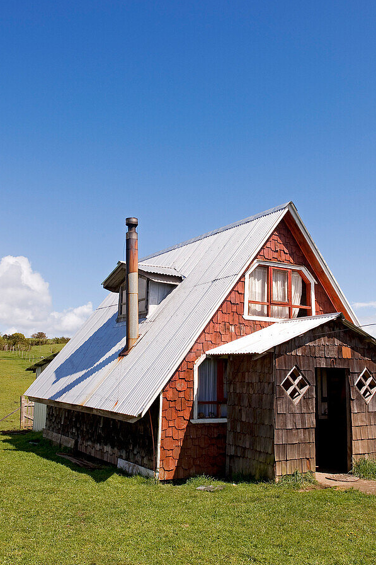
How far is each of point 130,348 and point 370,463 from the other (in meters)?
8.33

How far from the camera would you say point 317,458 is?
17997mm

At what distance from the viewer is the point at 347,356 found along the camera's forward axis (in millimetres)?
15243

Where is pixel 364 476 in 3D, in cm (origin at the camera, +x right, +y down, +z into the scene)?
(496, 544, 1465)

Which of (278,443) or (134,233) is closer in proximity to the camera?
(278,443)

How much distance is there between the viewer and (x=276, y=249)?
60.7 ft

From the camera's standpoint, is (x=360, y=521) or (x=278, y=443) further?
(x=278, y=443)

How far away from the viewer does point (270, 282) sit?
1809 cm

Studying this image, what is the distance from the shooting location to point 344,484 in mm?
13889

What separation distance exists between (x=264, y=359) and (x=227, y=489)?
3464 mm

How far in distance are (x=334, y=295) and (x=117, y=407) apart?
9305 mm

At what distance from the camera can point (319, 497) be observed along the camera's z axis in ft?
40.4

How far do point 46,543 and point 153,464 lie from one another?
5.21 m

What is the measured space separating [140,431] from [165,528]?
542 cm

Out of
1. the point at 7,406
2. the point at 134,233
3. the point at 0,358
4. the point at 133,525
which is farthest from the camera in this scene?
the point at 0,358

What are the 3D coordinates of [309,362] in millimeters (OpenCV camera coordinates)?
(3365, 2216, 14458)

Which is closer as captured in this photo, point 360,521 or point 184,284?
point 360,521

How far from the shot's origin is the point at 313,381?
47.3 ft

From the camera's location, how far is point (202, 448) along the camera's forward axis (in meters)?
15.4

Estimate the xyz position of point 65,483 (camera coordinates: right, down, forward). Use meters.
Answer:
(-3.37, 5.53, 14.61)

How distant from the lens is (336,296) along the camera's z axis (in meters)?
19.6

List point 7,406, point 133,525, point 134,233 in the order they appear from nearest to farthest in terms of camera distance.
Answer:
1. point 133,525
2. point 134,233
3. point 7,406

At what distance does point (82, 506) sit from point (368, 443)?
8.38 m
